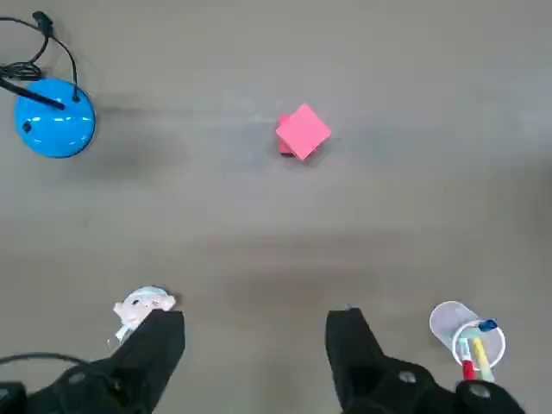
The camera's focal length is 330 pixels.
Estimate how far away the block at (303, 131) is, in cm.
47.1
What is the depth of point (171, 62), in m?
0.592
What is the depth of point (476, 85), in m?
0.600
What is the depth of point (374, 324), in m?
0.651
